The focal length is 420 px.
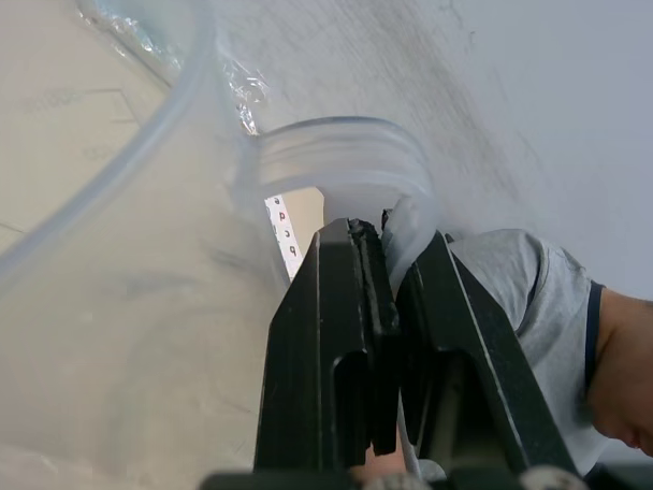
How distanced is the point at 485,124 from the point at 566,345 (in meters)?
0.347

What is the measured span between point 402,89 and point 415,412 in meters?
0.614

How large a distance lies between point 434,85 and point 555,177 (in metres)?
0.279

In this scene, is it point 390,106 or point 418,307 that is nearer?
point 418,307

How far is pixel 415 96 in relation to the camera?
2.042 feet

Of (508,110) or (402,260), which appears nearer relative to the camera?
(402,260)

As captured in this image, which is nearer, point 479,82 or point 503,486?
point 503,486

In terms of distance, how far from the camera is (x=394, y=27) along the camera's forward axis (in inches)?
22.17

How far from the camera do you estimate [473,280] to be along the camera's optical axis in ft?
0.216

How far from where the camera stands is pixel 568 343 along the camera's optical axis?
0.565 metres

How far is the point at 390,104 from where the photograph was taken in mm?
625

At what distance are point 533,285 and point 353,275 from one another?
560mm

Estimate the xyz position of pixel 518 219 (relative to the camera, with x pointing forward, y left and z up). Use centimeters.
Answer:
(75.5, -34.9, 4.6)

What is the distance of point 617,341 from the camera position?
55.5cm

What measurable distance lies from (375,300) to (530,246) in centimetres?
57.8

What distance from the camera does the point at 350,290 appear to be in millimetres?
63

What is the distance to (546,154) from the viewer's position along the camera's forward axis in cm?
68.2

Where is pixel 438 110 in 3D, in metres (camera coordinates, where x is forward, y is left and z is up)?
(0.638, -0.172, 0.206)

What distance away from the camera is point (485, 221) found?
29.90 inches

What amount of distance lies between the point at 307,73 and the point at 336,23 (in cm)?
7.5

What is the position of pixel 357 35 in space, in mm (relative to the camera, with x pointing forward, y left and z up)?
(567, -42, 284)
